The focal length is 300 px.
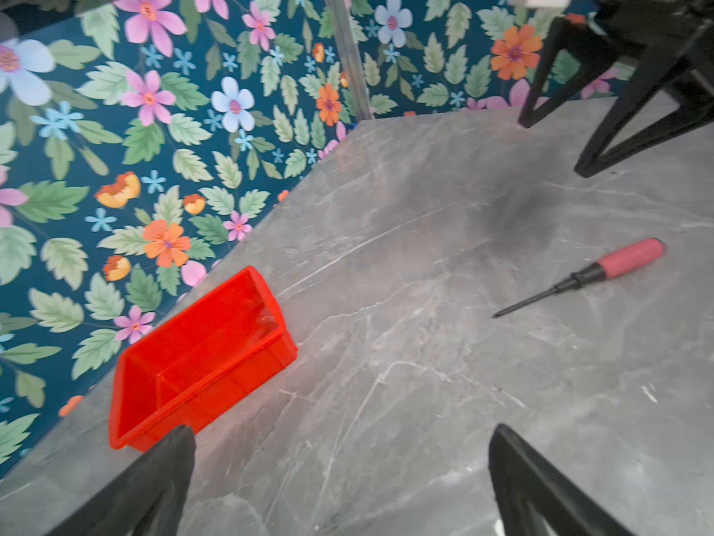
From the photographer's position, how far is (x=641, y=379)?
0.802ft

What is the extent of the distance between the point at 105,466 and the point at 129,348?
12.6 centimetres

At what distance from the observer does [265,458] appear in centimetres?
28.6

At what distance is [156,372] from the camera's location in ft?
1.302

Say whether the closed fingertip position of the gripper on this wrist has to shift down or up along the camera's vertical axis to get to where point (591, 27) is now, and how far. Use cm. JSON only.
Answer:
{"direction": "up", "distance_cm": 22.2}

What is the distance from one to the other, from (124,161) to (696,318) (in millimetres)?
700

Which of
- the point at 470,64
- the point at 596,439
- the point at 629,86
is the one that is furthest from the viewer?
the point at 470,64

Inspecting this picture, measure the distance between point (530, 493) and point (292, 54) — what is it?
776mm

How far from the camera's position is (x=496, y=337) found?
30.2 centimetres

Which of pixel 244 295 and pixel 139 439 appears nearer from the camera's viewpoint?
pixel 139 439

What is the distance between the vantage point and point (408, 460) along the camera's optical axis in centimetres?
25.0

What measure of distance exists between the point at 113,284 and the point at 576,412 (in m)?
0.610

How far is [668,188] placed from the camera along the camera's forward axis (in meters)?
0.367

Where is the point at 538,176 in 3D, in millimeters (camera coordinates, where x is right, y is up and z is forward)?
(269, 128, 455)

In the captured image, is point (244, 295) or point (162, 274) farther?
point (162, 274)

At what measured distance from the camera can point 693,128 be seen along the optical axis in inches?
7.67

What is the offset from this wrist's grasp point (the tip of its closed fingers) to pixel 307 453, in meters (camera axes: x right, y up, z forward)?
(-0.044, -0.111, 0.182)

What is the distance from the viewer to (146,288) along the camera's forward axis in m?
0.501

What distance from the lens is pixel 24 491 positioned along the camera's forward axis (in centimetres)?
34.7

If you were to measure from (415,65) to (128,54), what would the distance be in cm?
56.2

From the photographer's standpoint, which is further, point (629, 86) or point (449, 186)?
point (449, 186)

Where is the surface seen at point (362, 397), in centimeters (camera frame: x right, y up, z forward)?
(0.4, -12.2, 30.0)

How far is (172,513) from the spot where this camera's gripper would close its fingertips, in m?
0.052

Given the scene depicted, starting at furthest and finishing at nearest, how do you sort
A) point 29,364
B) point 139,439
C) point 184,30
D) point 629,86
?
point 184,30
point 29,364
point 139,439
point 629,86

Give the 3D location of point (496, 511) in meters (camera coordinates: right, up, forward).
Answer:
(0.098, -0.161, 0.214)

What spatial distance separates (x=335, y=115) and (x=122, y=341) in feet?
2.170

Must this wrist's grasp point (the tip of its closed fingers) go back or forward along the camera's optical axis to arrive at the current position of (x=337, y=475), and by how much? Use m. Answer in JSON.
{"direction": "forward", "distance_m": 0.162}
